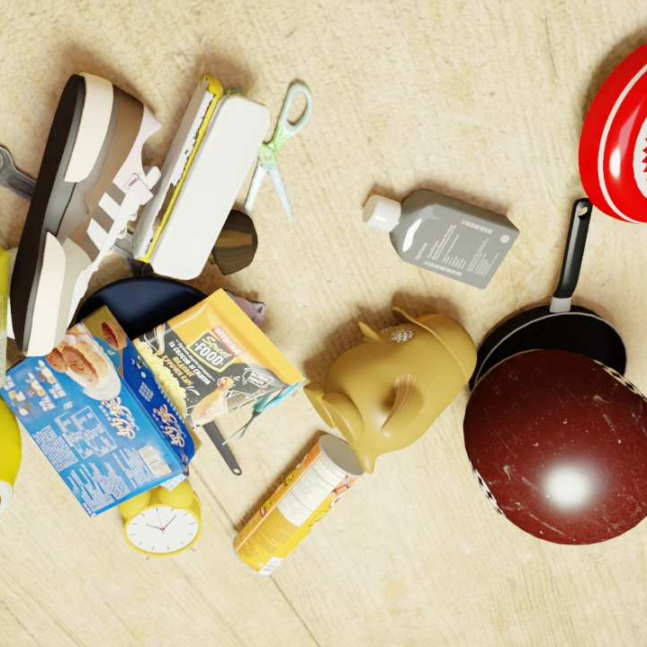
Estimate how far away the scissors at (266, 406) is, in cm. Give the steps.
Edge pixels: (224, 443), (298, 382)
Actual span parallel to the image plane ≈ 12.0 cm
Span in pixels = sqrt((298 - 224)^2 + (443 - 382)^2) = 96 px
Focal length ≈ 830 px
Depth = focal length * actual span / span in pixels = 830 * 12.0 / 96 = 103.8 cm
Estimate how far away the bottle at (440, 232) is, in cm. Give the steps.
Edge pixels: (364, 205), (505, 257)
Actual span parallel to the image plane ≈ 17.4 cm
Span in pixels = sqrt((505 - 364)^2 + (257 - 205)^2) = 150 px
Depth = focal length * actual span / span in pixels = 830 * 17.4 / 150 = 96.3 cm
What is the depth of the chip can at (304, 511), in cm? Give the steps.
Edge pixels: (350, 446), (241, 562)
Actual span parallel to the image plane ≈ 22.2 cm
Span in pixels = sqrt((350 - 241)^2 + (562 - 446)^2) = 159 px
Depth = focal length * actual span / span in pixels = 830 * 22.2 / 159 = 115.9 cm
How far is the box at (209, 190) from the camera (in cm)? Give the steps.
Edge pixels: (238, 95), (158, 276)
Actual span parallel to the image plane ≈ 21.1 cm
Span in pixels = sqrt((238 - 158)^2 + (276 - 95)^2) = 198 px
Depth = focal length * actual span / span in pixels = 830 * 21.1 / 198 = 88.4 cm
